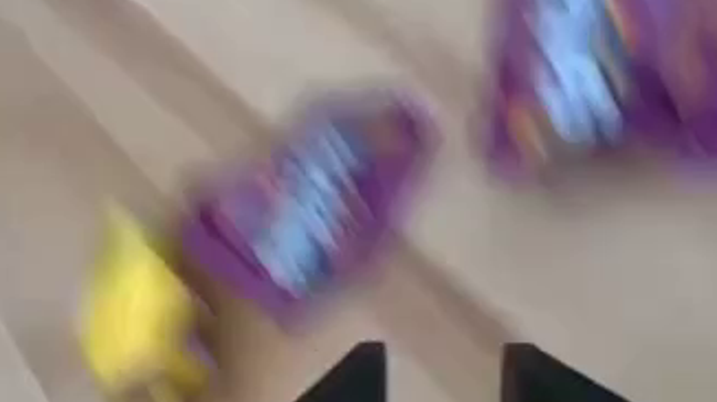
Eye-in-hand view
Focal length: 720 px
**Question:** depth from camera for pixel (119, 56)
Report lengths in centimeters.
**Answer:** About 29.0 centimeters.

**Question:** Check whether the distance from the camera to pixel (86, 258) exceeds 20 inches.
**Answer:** No.

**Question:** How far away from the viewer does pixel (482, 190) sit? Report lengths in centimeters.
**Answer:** About 18.7 centimeters.

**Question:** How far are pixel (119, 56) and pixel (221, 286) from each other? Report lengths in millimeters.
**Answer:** About 115 millimeters.

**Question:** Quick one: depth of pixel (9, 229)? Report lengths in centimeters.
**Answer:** About 31.1 centimeters.

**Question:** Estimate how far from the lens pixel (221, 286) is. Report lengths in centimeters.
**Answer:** About 23.1 centimeters.

